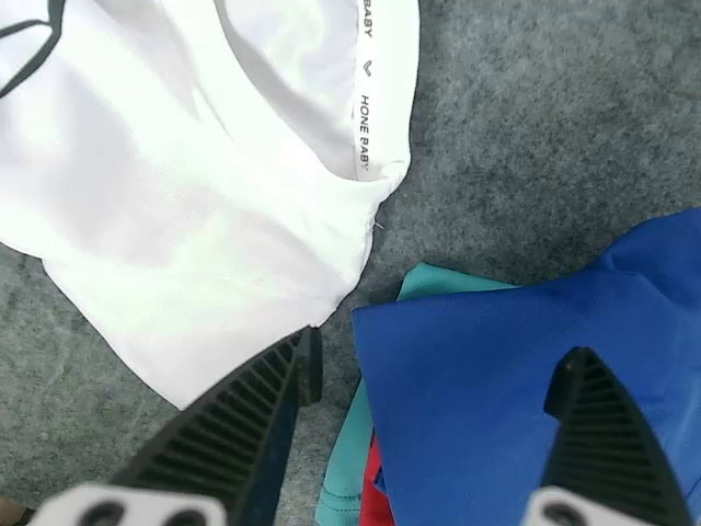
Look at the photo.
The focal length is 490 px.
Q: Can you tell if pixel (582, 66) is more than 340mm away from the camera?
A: No
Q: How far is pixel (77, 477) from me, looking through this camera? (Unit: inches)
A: 9.5in
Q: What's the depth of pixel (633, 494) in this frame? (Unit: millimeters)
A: 77mm
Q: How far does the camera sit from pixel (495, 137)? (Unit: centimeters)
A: 20.5cm
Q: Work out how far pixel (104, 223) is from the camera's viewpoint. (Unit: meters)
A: 0.203m
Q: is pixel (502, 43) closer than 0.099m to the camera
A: No
